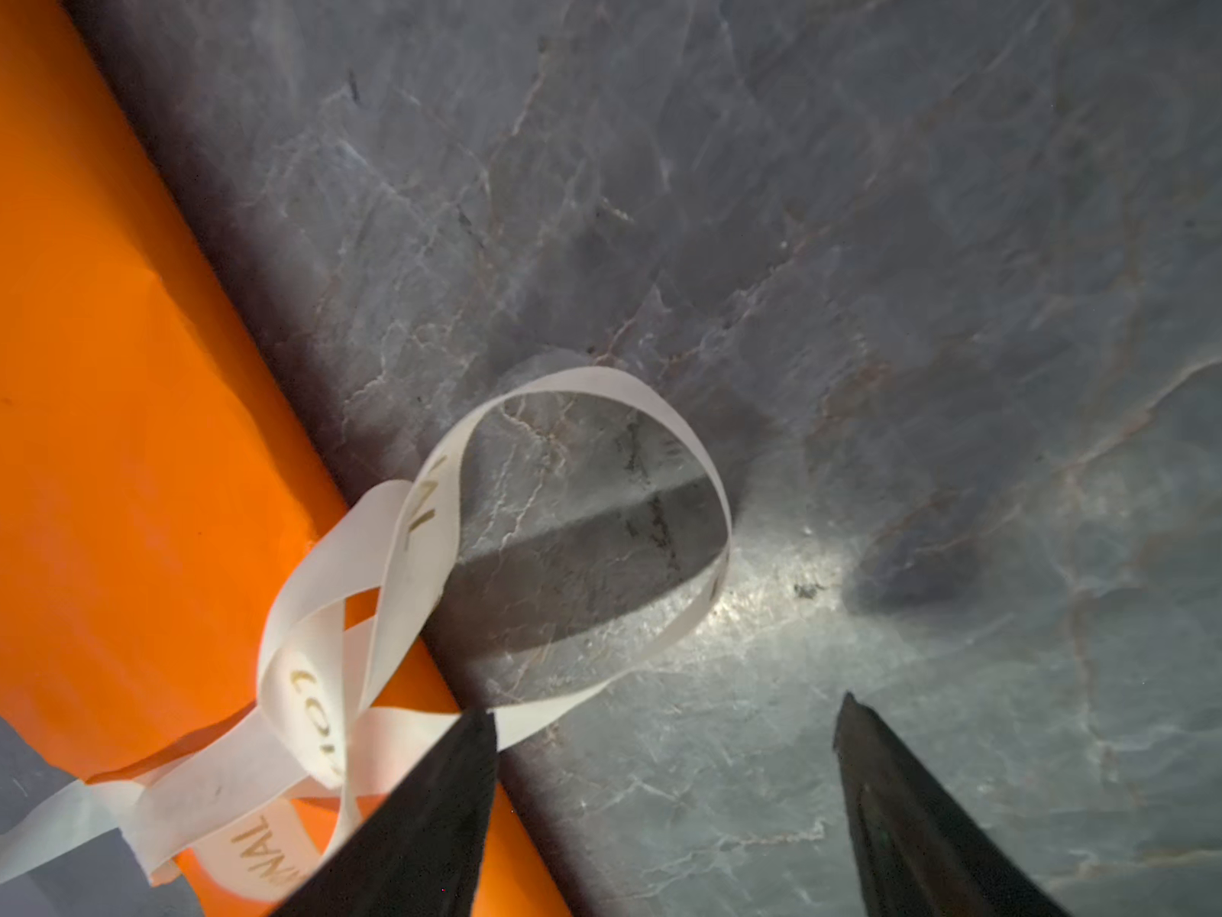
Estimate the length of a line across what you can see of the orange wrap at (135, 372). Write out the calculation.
True span: about 19.1 cm
Opposite edges: (135, 139), (135, 767)
Span in the image = 767 - 139 = 628 px
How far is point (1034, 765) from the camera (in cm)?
11.1
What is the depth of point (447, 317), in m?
0.124
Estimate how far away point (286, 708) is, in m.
0.121
